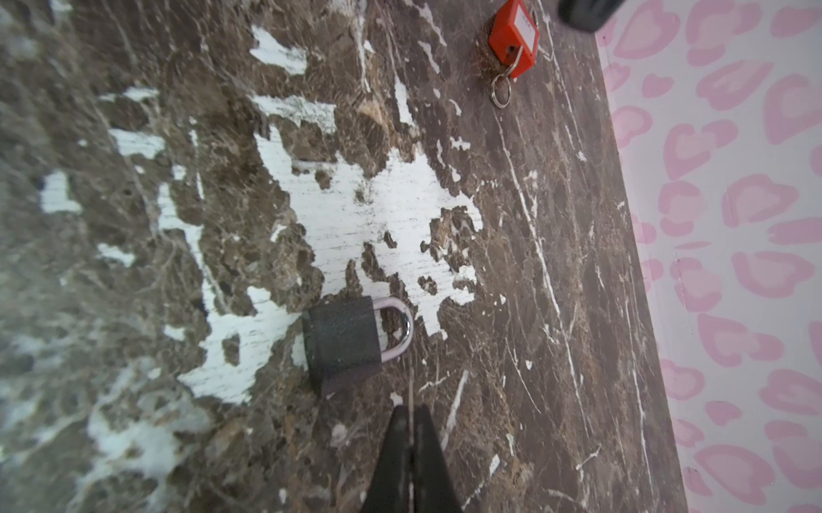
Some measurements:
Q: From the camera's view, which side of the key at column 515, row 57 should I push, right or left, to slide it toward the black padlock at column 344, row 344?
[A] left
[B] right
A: [B] right
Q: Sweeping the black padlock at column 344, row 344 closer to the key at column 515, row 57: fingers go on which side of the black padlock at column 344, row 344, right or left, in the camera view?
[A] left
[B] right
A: [A] left
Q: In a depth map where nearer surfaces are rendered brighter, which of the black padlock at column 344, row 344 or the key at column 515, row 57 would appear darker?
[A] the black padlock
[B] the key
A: [B] the key
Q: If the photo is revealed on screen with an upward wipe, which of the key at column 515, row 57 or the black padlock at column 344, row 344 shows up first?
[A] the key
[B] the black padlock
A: [B] the black padlock
